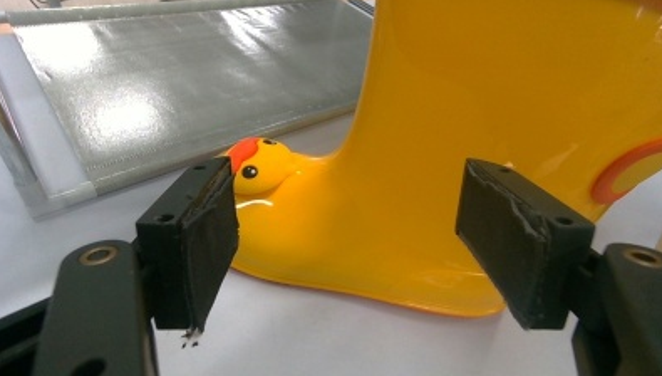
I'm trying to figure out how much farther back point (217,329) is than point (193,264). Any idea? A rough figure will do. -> 112 millimeters
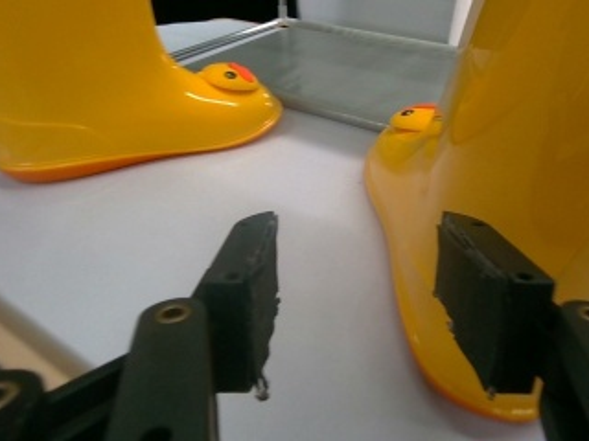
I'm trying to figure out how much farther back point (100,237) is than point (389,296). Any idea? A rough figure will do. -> 42 millimeters
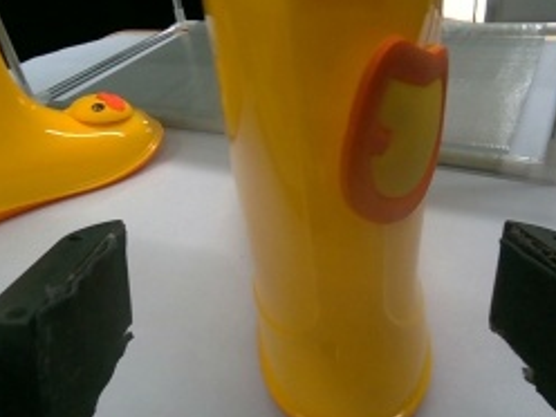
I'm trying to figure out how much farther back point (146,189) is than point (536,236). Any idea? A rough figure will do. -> 248 millimeters
